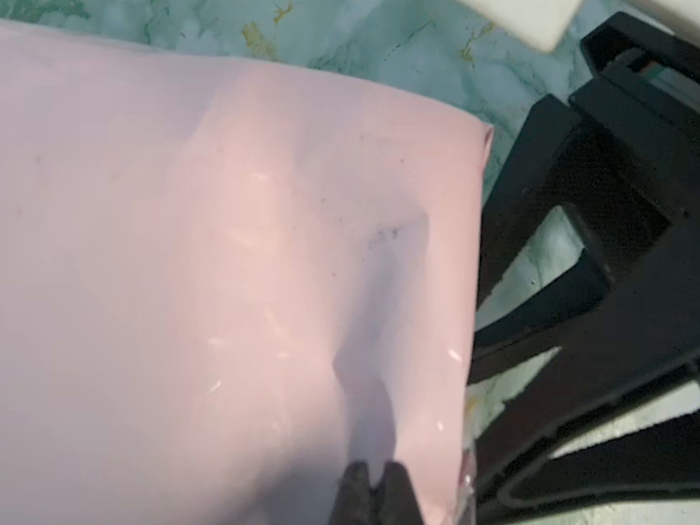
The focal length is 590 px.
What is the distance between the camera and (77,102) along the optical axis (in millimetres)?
108

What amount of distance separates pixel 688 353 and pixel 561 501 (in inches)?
2.09

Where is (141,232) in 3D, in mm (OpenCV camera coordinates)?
(-36, -6, 104)

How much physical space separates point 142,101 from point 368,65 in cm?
11.5

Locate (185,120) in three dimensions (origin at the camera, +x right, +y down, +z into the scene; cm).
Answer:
(-3.0, -2.6, 10.9)

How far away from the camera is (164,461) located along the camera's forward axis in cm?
9.7

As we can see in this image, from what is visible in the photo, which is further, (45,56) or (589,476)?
(589,476)

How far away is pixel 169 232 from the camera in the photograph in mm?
104

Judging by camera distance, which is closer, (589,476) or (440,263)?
(440,263)

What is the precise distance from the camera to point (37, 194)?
4.04 inches

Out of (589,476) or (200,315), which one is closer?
(200,315)

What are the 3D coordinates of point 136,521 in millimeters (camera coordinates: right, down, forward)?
(-31, 34, 94)

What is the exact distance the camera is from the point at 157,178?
10.6 centimetres

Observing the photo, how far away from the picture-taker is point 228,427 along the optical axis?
0.100m

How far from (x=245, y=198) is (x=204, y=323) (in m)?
0.022

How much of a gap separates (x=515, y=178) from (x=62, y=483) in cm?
10.9

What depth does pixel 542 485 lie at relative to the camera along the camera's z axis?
13.4cm

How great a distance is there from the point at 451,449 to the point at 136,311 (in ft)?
0.186

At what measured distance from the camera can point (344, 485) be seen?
0.088 m

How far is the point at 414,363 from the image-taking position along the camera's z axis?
0.349 feet
